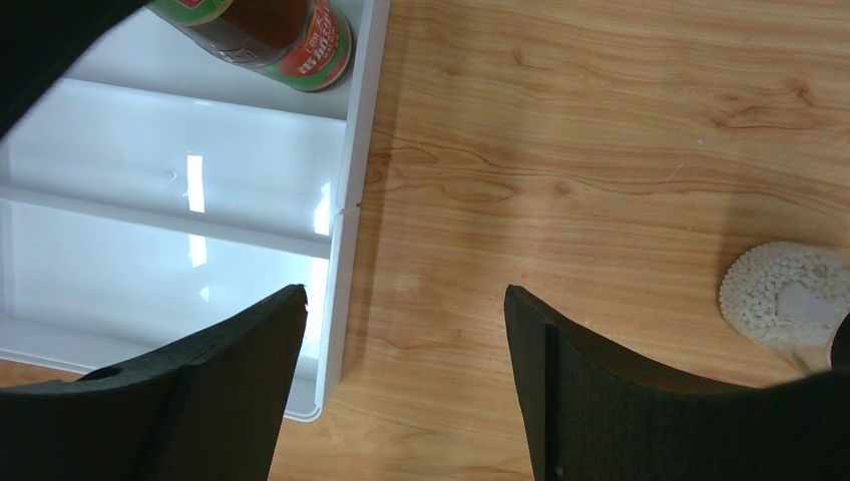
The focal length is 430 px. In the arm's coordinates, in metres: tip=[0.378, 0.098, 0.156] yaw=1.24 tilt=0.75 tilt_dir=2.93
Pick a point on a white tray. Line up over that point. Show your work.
White tray: at (184, 167)
Spot straight below the gripper: (435, 243)
Offset right in the picture ≈ -0.171 m
Offset up in the picture ≈ 0.049 m
Picture right, in the arm's axes = (cos(yaw), sin(yaw)) = (cos(1.24), sin(1.24)) = (0.325, 0.946)
Picture up, in the arm's axes = (-sin(yaw), cos(yaw)) = (-0.946, 0.325)
Move = offset right × picture right + offset up × picture up = -0.171 × (0.325, 0.946) + 0.049 × (-0.946, 0.325) = (-0.102, -0.146) m
Goal = tip + move = (0.378, 0.098) + (-0.102, -0.146) = (0.276, -0.048) m
Length of the move = √((-0.102)² + (-0.146)²) = 0.178 m
Lined up before the move (within 0.02 m)? 0.178 ≥ 0.02, so no
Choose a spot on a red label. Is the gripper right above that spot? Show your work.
Red label: at (308, 59)
Spot straight below the gripper: (435, 243)
Offset right in the picture ≈ -0.057 m
Offset up in the picture ≈ 0.097 m
Picture right, in the arm's axes = (cos(yaw), sin(yaw)) = (cos(1.24), sin(1.24)) = (0.325, 0.946)
Picture up, in the arm's axes = (-sin(yaw), cos(yaw)) = (-0.946, 0.325)
Move = offset right × picture right + offset up × picture up = -0.057 × (0.325, 0.946) + 0.097 × (-0.946, 0.325) = (-0.110, -0.022) m
Goal = tip + move = (0.378, 0.098) + (-0.110, -0.022) = (0.268, 0.076) m
Length of the move = √((-0.110)² + (-0.022)²) = 0.112 m
Lined up (within 0.02 m)? 0.112 ≥ 0.02, so no
